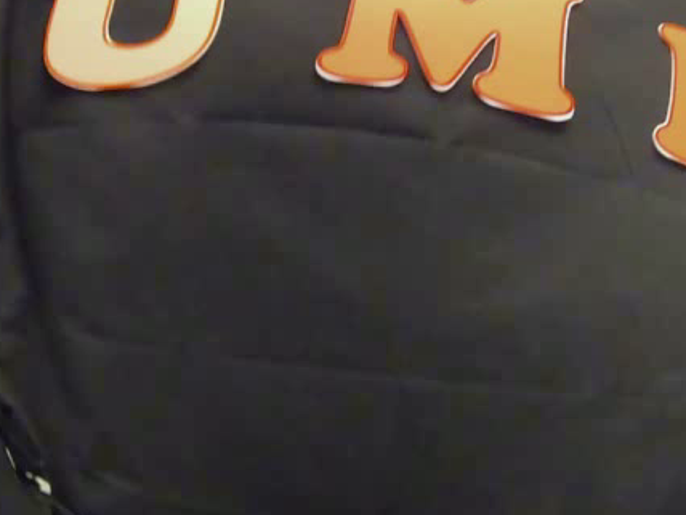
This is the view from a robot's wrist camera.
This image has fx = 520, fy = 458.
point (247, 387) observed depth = 67.7 centimeters.
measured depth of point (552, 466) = 69.2 centimeters.
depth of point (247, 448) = 68.6 centimeters.
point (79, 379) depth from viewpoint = 69.0 centimeters.
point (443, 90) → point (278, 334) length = 42.7 centimeters.
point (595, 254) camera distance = 65.7 centimeters.
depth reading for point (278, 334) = 66.9 centimeters.
